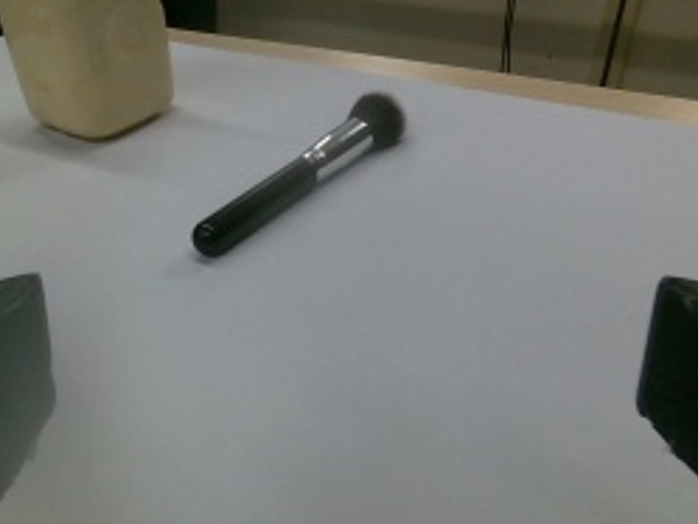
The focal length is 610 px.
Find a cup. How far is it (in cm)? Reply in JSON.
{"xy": [79, 9], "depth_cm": 34.1}
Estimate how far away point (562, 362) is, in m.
0.216
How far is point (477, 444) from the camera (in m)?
0.191
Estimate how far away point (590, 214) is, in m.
0.292
